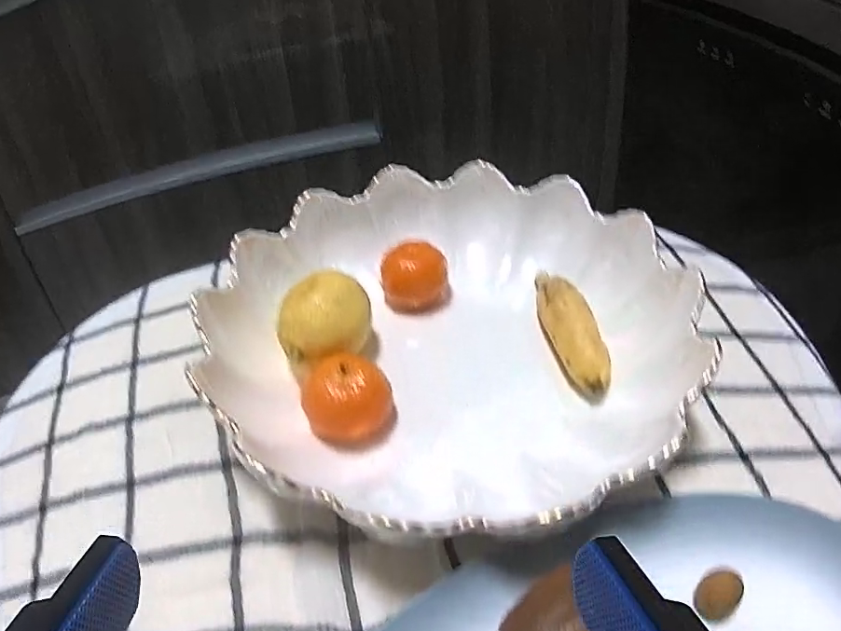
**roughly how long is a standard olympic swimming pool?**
it's 50 metres long.

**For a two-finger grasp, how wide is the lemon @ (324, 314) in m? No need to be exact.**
0.05

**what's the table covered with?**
it's covered with a white cloth with a dark grid pattern.

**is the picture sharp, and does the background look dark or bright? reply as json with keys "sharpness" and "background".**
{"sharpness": "a bit soft", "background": "dark"}

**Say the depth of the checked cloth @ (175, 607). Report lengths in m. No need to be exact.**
0.26

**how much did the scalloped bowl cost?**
i can't tell its price from a photo.

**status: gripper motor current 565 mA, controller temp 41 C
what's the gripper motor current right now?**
565 mA

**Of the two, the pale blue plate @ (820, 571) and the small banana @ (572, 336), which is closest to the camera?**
pale blue plate

